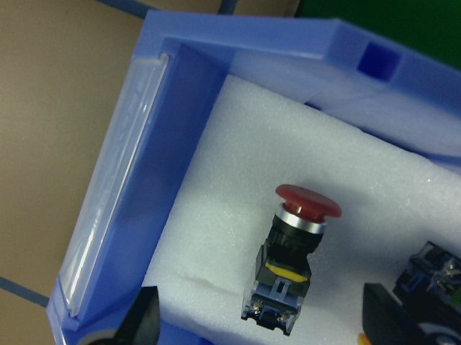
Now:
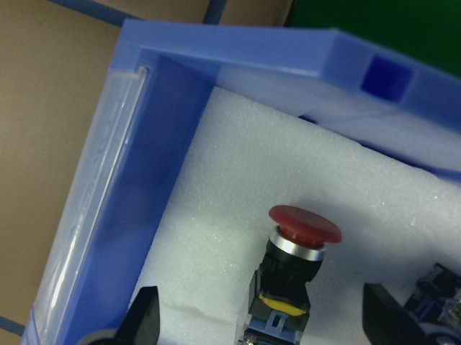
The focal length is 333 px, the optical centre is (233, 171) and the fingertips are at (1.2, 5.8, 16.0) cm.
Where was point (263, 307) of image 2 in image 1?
[269, 273]
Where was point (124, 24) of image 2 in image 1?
[147, 14]
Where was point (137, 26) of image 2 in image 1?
[160, 16]
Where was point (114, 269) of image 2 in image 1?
[134, 240]
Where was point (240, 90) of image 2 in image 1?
[252, 78]
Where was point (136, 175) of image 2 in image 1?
[156, 154]
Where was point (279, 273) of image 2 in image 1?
[284, 244]
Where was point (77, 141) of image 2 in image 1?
[99, 124]
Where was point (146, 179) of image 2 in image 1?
[165, 159]
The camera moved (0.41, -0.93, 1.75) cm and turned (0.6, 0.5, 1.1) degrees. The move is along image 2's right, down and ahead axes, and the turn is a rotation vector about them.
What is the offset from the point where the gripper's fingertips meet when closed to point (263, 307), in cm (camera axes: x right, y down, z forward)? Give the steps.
Same point in image 1: (269, 273)
Lens distortion: small
With the camera's turn undone = (269, 273) rotated by (-0.6, -0.5, -1.1) degrees = (268, 276)
Disparity in y = 276 − 307 = -31 px
Pixels from centre = 276 − 171 = 105 px
Depth = (focal length × move down − pixels from centre × move ahead) ÷ disparity = (333 × (-0.93) − 105 × 1.75) ÷ (-31) = (-309.69 − 183.75) ÷ (-31) = -493.44 ÷ (-31) = 15.9 cm
Right of the camera = (x − centre x) × depth ÷ focal length = (263 − 233) × 15.9 ÷ 333 = 1.4 cm
Down from the camera = (y − centre y) × depth ÷ focal length = (307 − 171) × 15.9 ÷ 333 = 6.5 cm
From the fingertips = (right, down, depth) − fingertips = (1.4, 6.5, 15.9) − (1.2, 5.8, 16.0) = (0.2, 0.7, -0.1) cm
Between the fingers? yes
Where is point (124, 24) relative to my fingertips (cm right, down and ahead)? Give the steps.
Same point in image 1: (147, 14)
Lens distortion: small
With the camera's turn undone = (147, 14) rotated by (-0.6, -0.5, -1.1) degrees = (141, 20)
Disparity in x = 141 − 124 = 17 px
Pixels from centre = 141 − 233 = -92 px
Depth = (focal length × move right − pixels from centre × move ahead) ÷ disparity = (333 × 0.41 − (-92) × 1.75) ÷ 17 = (136.53 − (-161)) ÷ 17 = 297.53 ÷ 17 = 17.5 cm
Right of the camera = (x − centre x) × depth ÷ focal length = (124 − 233) × 17.5 ÷ 333 = -5.7 cm
Down from the camera = (y − centre y) × depth ÷ focal length = (24 − 171) × 17.5 ÷ 333 = -7.7 cm
From the fingertips = (right, down, depth) − fingertips = (-5.7, -7.7, 17.5) − (1.2, 5.8, 16.0) = (-6.9, -13.5, 1.5) cm
Between the fingers? no
